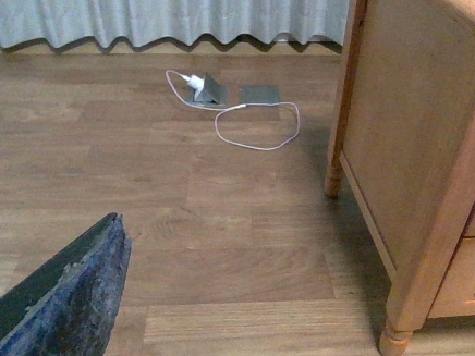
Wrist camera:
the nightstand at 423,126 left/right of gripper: right
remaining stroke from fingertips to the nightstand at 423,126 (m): 0.348
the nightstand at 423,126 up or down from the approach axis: down
